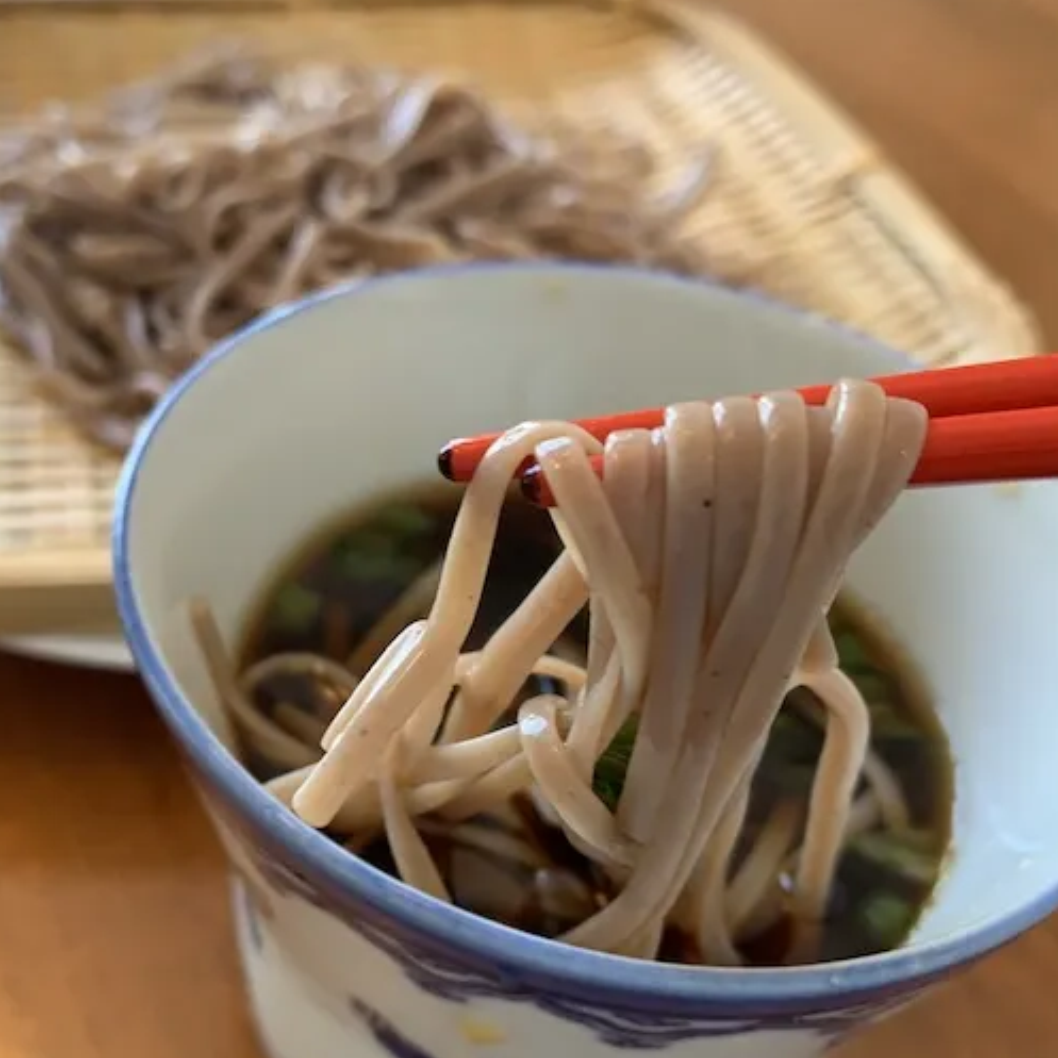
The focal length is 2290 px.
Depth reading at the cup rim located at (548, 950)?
around 8.2 inches
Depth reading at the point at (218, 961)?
around 10.7 inches
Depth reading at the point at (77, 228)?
around 14.1 inches
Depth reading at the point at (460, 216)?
around 14.4 inches
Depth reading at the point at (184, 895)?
around 10.9 inches
